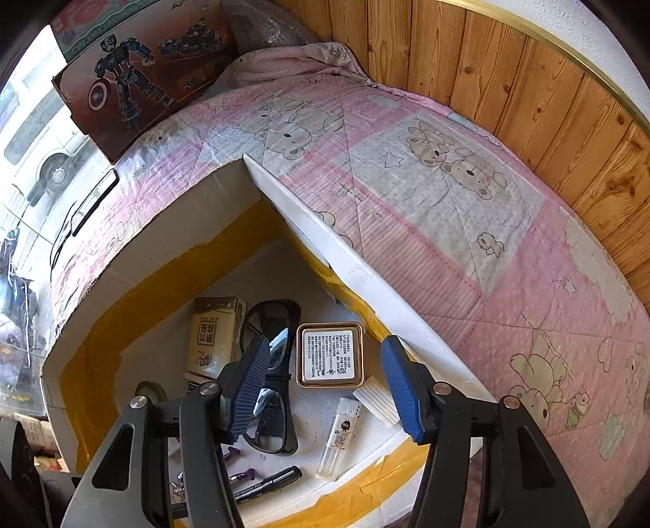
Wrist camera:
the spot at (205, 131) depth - 14.9 in
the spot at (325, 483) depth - 6.6 in
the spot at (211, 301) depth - 8.6 in
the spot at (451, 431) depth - 2.1 in
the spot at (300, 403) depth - 7.9 in
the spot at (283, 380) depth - 7.3 in
